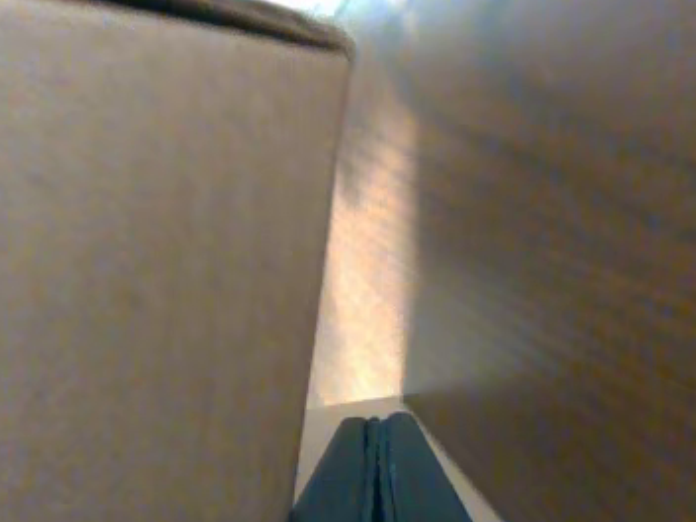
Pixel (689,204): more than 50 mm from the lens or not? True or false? True
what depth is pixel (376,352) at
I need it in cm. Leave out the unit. 31.8
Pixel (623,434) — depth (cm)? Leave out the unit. 14.3
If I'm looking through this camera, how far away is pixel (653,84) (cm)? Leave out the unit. 12.2
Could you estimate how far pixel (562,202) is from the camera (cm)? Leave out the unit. 15.6
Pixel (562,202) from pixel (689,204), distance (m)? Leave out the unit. 0.041
